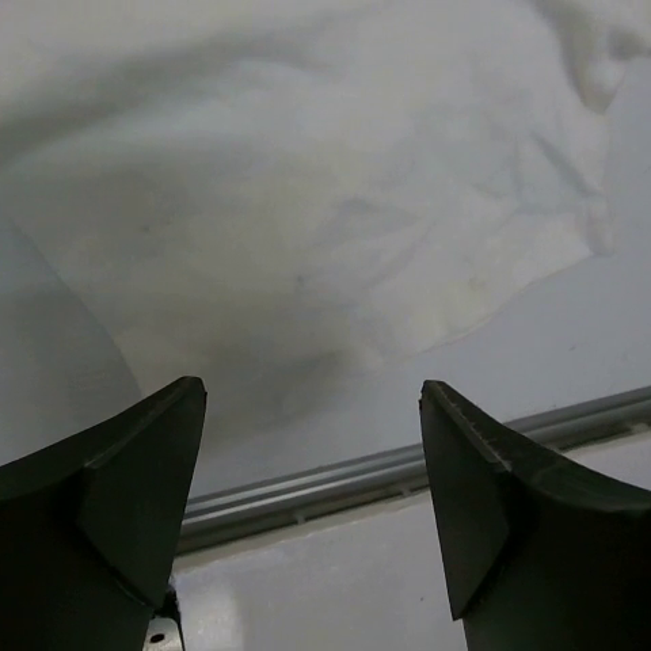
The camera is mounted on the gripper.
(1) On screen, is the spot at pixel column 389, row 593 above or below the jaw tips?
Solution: Below.
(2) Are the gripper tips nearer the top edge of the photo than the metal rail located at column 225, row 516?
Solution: Yes.
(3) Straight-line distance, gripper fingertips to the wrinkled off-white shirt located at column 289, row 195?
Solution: 0.059 meters.
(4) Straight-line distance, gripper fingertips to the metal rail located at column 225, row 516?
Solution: 0.106 meters.
